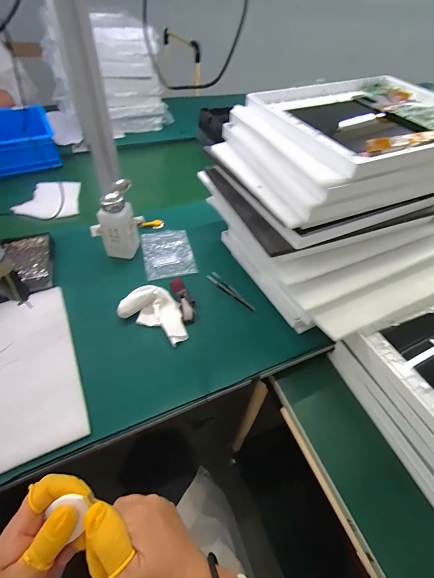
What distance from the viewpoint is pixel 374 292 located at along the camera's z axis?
0.44 m

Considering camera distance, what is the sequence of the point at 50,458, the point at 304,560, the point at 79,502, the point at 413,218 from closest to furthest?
the point at 79,502, the point at 50,458, the point at 413,218, the point at 304,560

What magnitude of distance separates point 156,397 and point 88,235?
0.38 m

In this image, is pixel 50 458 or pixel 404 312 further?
pixel 404 312

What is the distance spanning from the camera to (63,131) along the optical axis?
2.906 ft

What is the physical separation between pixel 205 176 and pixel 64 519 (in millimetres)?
516

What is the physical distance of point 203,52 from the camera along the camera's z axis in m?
1.73

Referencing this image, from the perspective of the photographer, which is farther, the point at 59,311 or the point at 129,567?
the point at 59,311

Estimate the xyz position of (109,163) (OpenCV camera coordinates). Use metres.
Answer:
(-0.188, -0.220, 0.501)

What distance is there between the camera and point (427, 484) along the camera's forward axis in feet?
1.22

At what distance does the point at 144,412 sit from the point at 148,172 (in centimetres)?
91.5

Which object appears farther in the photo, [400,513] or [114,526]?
[400,513]

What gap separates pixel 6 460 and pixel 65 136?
2.972 ft

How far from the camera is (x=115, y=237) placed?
524mm

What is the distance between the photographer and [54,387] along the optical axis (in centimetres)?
39.5

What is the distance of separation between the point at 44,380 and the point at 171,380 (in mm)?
176

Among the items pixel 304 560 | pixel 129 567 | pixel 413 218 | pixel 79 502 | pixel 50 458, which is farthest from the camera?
pixel 304 560

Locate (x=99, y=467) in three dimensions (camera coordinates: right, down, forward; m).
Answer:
(-0.221, 0.336, 0.539)

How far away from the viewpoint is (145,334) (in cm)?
46.5

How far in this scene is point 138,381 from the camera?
427 mm

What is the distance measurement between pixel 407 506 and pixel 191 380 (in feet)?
1.17

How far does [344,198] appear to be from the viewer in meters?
0.35

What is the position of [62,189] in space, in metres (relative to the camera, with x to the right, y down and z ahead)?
(-0.335, -0.214, 0.618)
